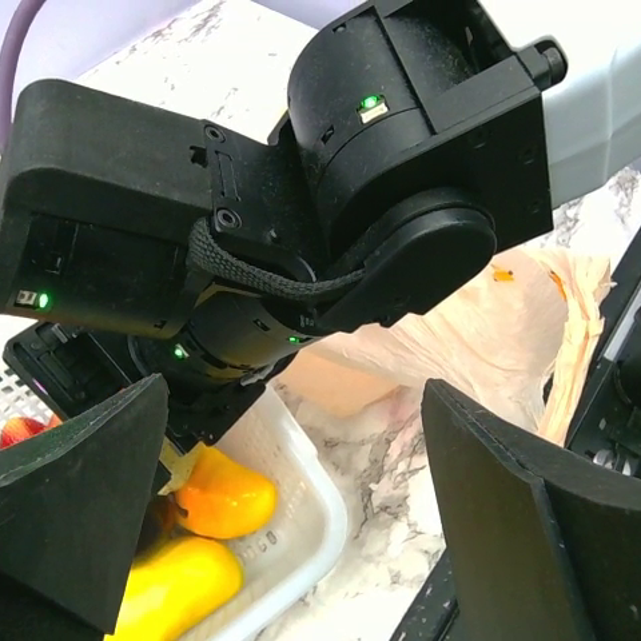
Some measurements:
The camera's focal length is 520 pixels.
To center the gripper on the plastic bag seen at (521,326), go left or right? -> Right
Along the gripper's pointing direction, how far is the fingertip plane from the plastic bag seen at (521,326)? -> 15.6 centimetres
